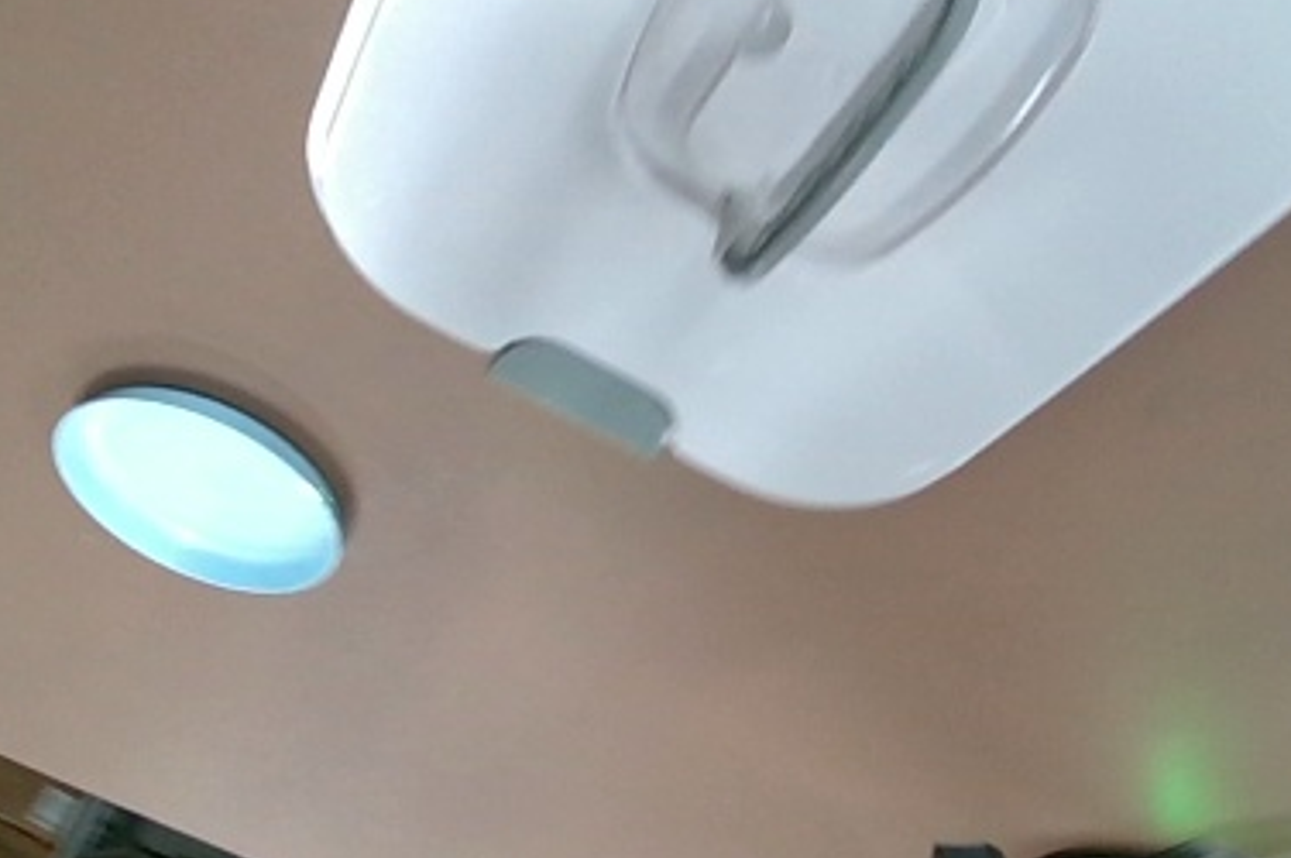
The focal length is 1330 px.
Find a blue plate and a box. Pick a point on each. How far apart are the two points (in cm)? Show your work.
Blue plate: at (204, 485), depth ≈ 83.4 cm
Box: at (1138, 12), depth ≈ 31.2 cm
Offset in the image plane ≈ 41.5 cm
Depth offset = 83.4 - 31.2 = 52.2 cm
Straight-line distance = sqrt(offset in the image plane^2 + depth offset^2) = sqrt(41.5^2 + 52.2^2) = 66.7 cm
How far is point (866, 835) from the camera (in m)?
0.99
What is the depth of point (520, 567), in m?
0.83
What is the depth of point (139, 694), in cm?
110.2
